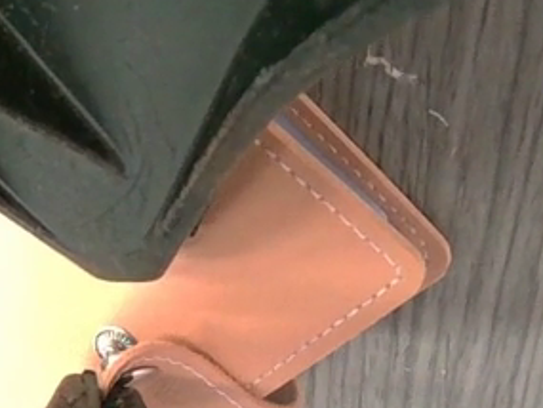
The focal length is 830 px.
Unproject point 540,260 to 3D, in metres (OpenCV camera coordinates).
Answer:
(0.044, 0.010, 0.149)

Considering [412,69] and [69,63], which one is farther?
[412,69]

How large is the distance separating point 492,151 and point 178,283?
0.055 metres

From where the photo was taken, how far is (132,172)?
0.095 m

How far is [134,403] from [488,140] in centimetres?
7.1

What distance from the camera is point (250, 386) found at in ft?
0.468

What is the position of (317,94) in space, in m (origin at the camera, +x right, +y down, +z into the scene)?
(0.007, -0.018, 0.143)

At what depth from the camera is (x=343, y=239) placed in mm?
126

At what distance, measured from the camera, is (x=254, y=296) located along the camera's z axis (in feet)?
0.439

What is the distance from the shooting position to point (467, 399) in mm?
165

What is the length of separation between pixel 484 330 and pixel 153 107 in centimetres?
9.5

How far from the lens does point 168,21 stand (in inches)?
2.83

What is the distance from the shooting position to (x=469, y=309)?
15.6 centimetres

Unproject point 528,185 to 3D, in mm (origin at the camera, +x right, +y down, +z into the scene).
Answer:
(41, -2, 144)

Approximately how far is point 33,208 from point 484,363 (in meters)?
0.092

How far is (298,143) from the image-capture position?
124 millimetres

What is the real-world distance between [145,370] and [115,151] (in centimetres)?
5.9

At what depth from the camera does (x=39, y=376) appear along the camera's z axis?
0.151 m

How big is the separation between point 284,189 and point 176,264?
0.075 ft
